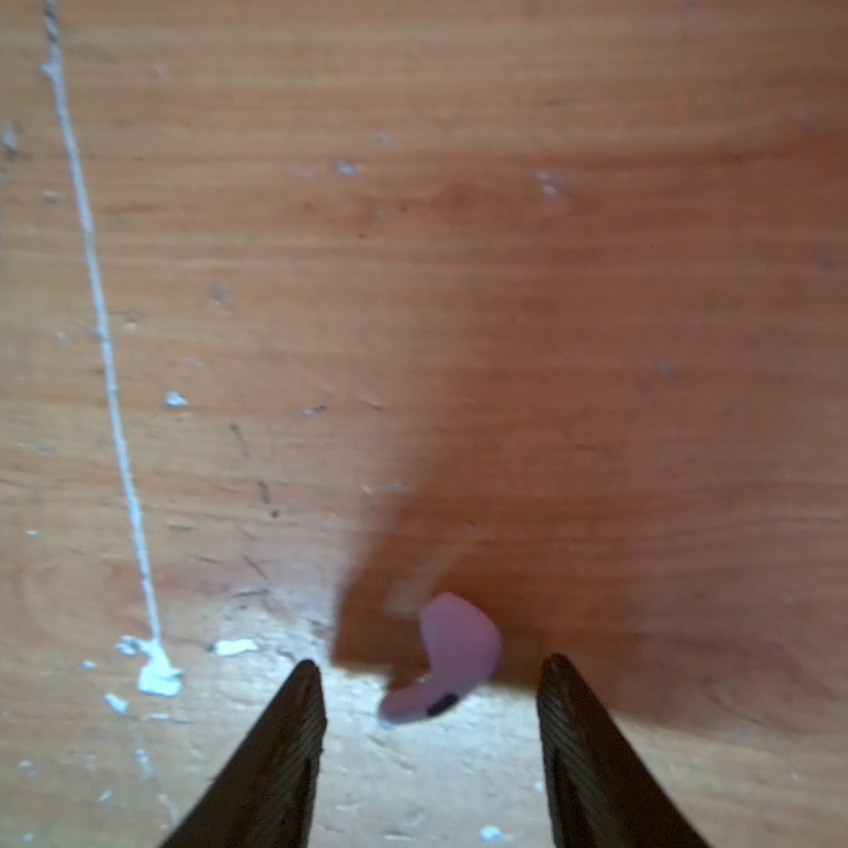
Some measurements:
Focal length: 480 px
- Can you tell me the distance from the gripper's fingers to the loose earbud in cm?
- 0.9cm
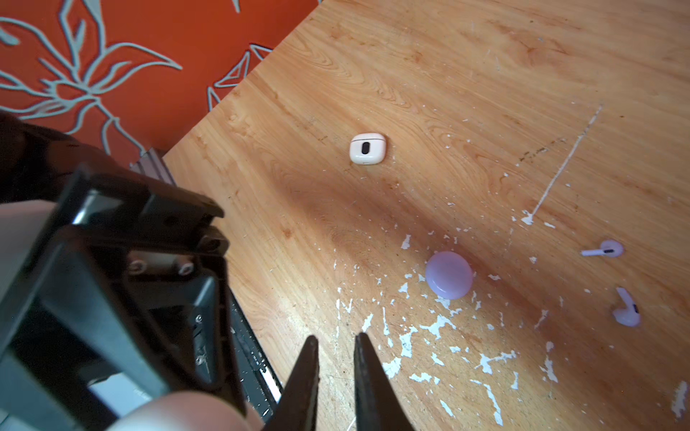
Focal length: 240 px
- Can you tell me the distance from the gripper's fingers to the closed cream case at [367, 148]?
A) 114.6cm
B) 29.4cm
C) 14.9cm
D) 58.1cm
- B
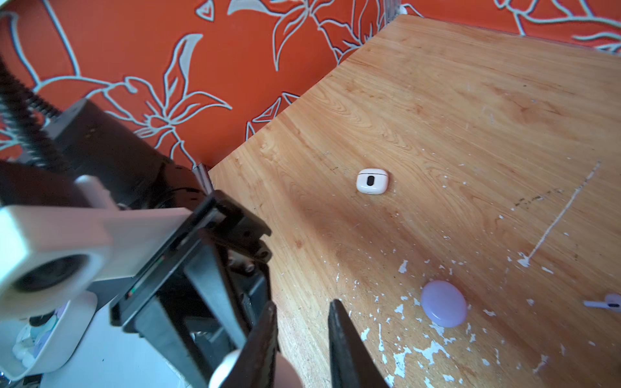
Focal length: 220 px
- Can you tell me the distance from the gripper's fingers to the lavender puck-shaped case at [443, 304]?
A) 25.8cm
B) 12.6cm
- A
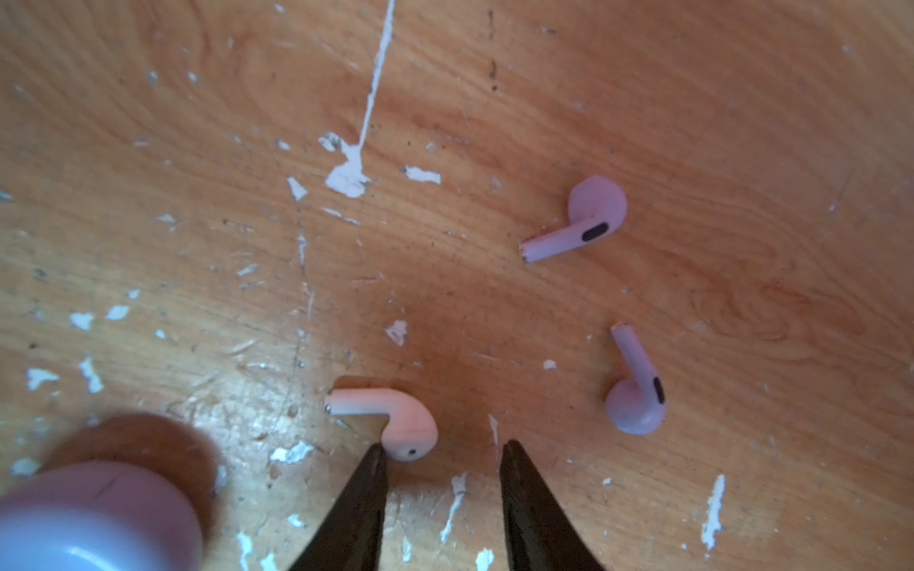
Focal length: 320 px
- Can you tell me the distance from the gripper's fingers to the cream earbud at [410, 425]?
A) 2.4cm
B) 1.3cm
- B
